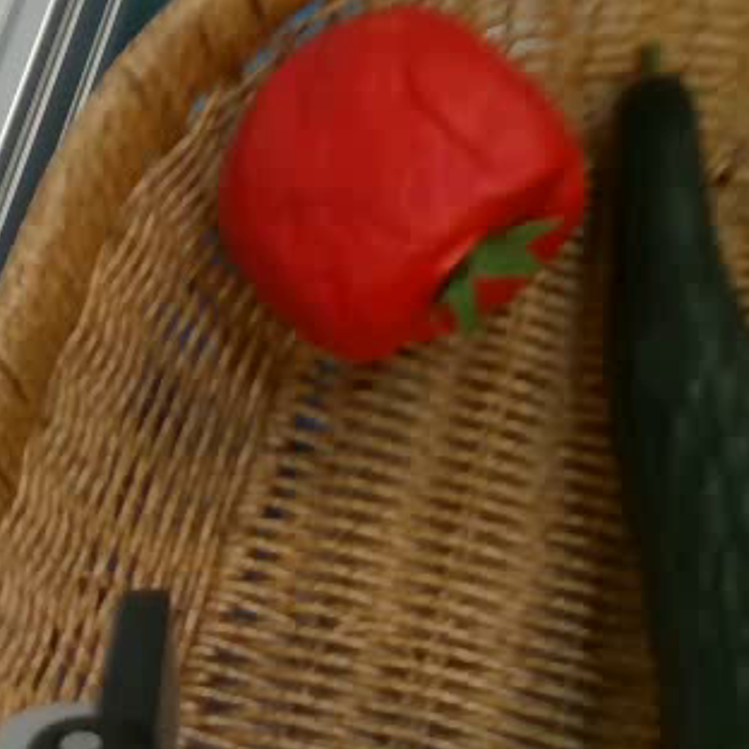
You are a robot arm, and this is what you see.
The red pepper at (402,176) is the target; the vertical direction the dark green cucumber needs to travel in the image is up.
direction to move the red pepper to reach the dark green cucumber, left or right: right
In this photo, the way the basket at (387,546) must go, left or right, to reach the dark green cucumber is right.
